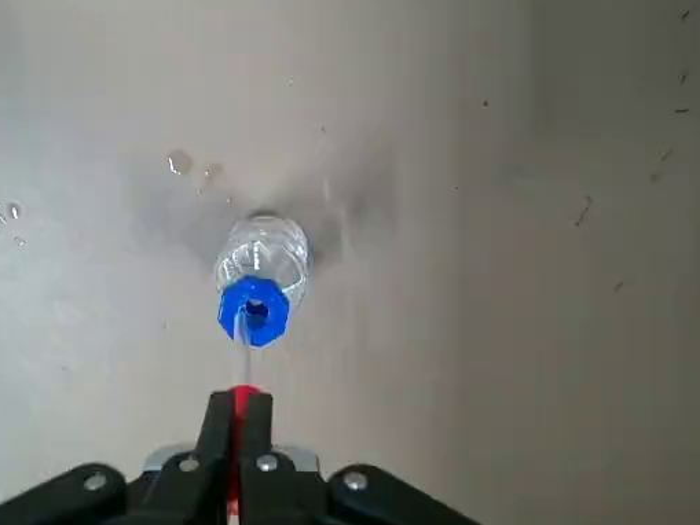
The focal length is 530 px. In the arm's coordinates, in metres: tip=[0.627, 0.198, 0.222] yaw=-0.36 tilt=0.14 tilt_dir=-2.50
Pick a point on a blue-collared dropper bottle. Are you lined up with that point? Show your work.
Blue-collared dropper bottle: at (264, 268)
Going straight down, the gripper lands at: (272, 289)
Error right in the picture ≈ -0.005 m
Error up in the picture ≈ 0.005 m
Picture right, in the arm's axes = (cos(yaw), sin(yaw)) = (cos(-0.36), sin(-0.36)) = (0.936, -0.352)
Picture up, in the arm's axes = (-sin(yaw), cos(yaw)) = (0.352, 0.936)
Move = error right * picture right + error up * picture up = -0.005 * (0.936, -0.352) + 0.005 * (0.352, 0.936) = (-0.003, 0.006) m
Goal = tip + move = (0.627, 0.198) + (-0.003, 0.006) = (0.624, 0.204) m
Length of the move = sqrt((-0.003)^2 + 0.006^2) = 0.007 m
Lined up (within 0.02 m)? 0.007 < 0.02, so yes
